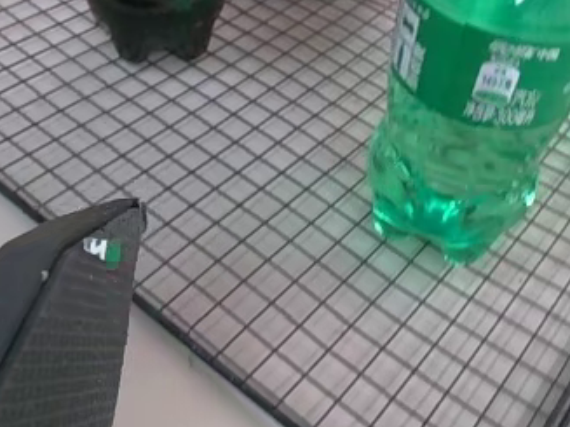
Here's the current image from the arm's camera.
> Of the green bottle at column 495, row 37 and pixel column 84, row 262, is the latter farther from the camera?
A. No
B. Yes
A
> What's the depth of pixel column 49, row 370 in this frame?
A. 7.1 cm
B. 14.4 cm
A
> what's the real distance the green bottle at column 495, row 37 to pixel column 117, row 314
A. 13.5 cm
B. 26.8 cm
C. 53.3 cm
A
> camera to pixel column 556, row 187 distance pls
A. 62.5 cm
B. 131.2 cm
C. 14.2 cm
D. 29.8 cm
D
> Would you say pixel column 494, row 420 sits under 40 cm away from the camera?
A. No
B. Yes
B
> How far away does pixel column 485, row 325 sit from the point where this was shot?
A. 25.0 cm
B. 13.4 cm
A
